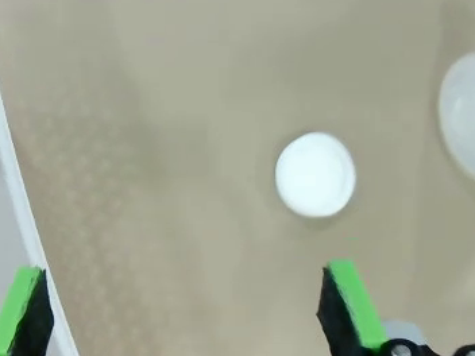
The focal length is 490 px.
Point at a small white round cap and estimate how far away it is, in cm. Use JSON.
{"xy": [317, 174], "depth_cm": 31.4}
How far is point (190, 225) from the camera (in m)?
0.299
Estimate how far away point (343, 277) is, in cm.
12.3
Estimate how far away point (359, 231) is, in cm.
32.1
